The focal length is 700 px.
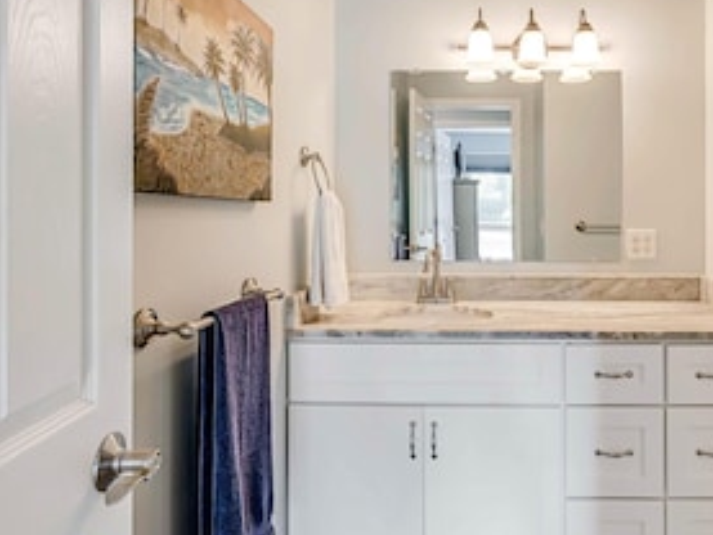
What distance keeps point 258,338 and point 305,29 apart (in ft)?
3.81

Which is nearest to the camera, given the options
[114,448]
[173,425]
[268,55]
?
[114,448]

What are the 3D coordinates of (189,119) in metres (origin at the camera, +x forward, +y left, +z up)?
(1.45, 0.31, 0.30)

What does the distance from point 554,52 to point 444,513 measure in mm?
1775

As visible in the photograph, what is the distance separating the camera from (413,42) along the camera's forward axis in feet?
9.19

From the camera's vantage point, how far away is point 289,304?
91.7 inches

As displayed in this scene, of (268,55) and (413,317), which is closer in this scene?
(268,55)

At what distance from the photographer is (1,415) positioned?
26.2 inches

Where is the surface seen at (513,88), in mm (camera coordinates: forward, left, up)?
(2736, -645, 728)

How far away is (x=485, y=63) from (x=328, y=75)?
24.3 inches

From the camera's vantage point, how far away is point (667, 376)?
207 centimetres

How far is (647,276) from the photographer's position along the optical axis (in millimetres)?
2675

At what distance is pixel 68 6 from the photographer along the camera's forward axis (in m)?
0.75

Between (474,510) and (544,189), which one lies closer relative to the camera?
(474,510)

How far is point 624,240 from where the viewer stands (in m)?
2.70

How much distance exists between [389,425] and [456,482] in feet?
0.90

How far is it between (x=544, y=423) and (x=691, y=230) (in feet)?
3.60

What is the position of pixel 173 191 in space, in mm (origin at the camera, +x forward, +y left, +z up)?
(1396, 325, 147)

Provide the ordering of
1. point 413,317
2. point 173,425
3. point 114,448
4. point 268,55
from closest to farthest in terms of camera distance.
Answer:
point 114,448
point 173,425
point 268,55
point 413,317

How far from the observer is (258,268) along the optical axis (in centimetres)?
201

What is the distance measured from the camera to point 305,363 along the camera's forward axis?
2312mm

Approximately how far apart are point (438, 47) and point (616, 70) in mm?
728
